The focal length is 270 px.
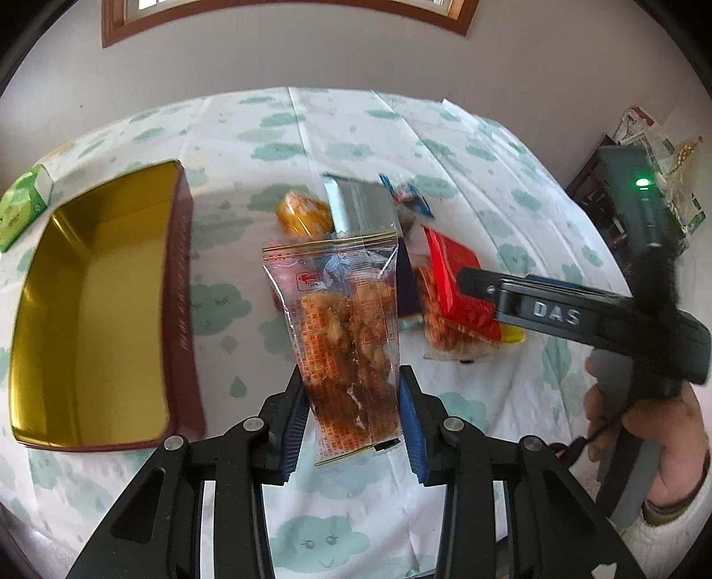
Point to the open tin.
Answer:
[96,307]

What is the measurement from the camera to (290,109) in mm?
357

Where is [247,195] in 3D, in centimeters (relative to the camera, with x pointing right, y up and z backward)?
(-10.7, 10.7, -24.5)

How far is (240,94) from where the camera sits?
1.253ft

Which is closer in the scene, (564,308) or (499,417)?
(564,308)

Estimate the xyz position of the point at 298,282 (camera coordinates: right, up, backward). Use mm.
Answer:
(-22, 8, -106)

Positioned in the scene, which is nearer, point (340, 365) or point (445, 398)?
point (340, 365)

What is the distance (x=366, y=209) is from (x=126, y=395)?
22.4 cm

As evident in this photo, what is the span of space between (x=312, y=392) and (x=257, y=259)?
0.142m

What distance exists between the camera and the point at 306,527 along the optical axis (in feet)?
0.415

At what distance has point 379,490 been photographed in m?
0.146

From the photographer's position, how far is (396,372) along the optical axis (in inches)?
4.31

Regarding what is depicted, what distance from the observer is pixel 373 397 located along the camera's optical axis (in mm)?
107

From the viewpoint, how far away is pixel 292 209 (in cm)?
20.4

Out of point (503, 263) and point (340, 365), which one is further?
point (503, 263)

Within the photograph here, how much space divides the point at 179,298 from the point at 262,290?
0.065 m

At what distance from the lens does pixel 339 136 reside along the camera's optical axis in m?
0.327

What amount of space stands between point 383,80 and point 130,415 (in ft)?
4.351

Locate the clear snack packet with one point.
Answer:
[345, 330]
